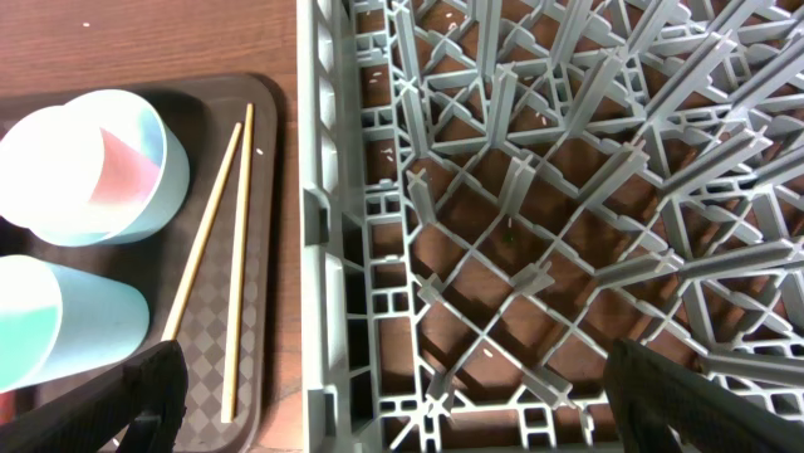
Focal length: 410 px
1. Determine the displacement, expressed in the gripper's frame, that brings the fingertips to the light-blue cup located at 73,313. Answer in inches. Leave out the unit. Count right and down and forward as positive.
[-7.5, 2.9, 4.7]
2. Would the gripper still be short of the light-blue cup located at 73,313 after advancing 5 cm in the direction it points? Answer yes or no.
Yes.
